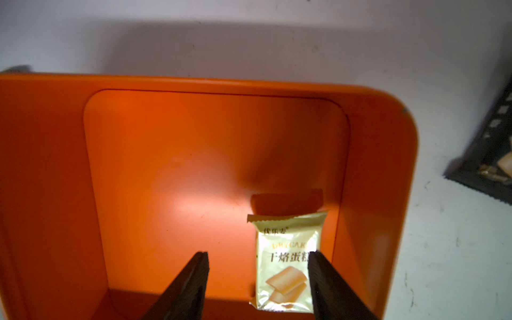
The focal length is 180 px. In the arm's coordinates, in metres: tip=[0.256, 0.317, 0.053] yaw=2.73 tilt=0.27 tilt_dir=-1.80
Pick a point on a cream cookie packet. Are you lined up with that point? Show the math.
Cream cookie packet: at (288, 249)
Going straight down, the gripper lands at: (259, 231)
Offset right in the image: about 0.020 m
Offset up in the image: about -0.011 m
Image right, in the arm's axes = (cos(yaw), sin(yaw)) = (cos(2.73), sin(2.73)) = (-0.916, 0.400)
Image up, in the arm's axes = (-sin(yaw), cos(yaw)) = (-0.400, -0.916)
Move = offset right * image right + offset up * image up = 0.020 * (-0.916, 0.400) + (-0.011) * (-0.400, -0.916) = (-0.014, 0.018) m
Target = tip + move = (0.256, 0.317) + (-0.014, 0.018) = (0.242, 0.335) m
Length of the move = sqrt((-0.014)^2 + 0.018^2) = 0.023 m
Lined up (within 0.02 m)? 0.023 >= 0.02, so no
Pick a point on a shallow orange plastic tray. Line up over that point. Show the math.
Shallow orange plastic tray: at (194, 171)
Going straight down, the gripper lands at: (259, 231)
Offset right in the image: about -0.048 m
Offset up in the image: about 0.035 m
Image right, in the arm's axes = (cos(yaw), sin(yaw)) = (cos(2.73), sin(2.73)) = (-0.916, 0.400)
Image up, in the arm's axes = (-sin(yaw), cos(yaw)) = (-0.400, -0.916)
Move = offset right * image right + offset up * image up = -0.048 * (-0.916, 0.400) + 0.035 * (-0.400, -0.916) = (0.030, -0.051) m
Target = tip + move = (0.256, 0.317) + (0.030, -0.051) = (0.286, 0.266) m
Length of the move = sqrt(0.030^2 + (-0.051)^2) = 0.059 m
Lined up before the move (within 0.02 m)? 0.059 >= 0.02, so no
